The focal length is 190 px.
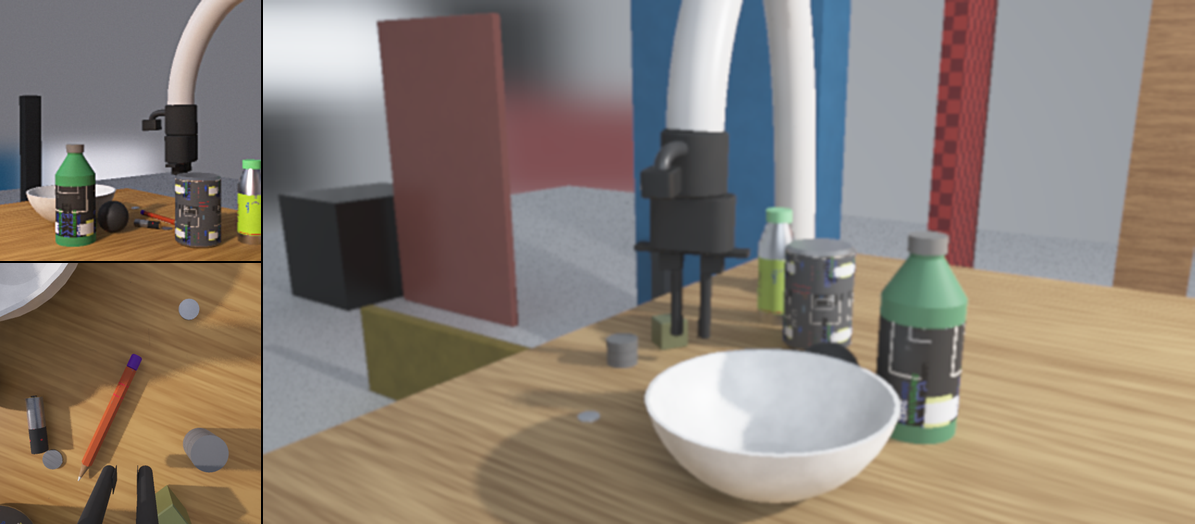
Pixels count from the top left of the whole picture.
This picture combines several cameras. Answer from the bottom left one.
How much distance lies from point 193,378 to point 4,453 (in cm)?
19.2

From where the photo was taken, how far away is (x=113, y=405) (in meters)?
0.168

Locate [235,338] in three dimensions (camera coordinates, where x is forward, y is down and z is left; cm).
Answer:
(17.0, -5.0, -9.7)

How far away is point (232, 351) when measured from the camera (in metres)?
0.171

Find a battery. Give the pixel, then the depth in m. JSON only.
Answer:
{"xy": [36, 424], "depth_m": 0.167}

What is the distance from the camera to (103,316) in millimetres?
174

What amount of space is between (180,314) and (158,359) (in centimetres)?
4.5

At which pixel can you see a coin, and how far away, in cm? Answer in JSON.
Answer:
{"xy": [53, 459], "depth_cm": 18.0}

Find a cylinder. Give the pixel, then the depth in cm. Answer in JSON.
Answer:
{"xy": [205, 450], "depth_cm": 15.0}

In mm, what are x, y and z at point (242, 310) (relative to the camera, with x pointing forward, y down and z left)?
(169, -76, -103)

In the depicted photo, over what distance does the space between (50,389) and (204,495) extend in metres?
0.178

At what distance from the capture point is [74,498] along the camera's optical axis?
0.603 ft

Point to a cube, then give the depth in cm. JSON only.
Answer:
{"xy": [170, 508], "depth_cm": 15.0}

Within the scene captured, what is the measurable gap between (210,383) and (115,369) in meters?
0.090

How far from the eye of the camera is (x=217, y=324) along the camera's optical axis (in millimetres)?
170

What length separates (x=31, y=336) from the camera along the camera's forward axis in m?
0.177

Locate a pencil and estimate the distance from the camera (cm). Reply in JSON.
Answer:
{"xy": [110, 413], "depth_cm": 16.9}

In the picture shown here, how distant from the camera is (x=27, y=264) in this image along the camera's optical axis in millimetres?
170

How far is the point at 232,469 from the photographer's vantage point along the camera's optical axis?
0.579ft
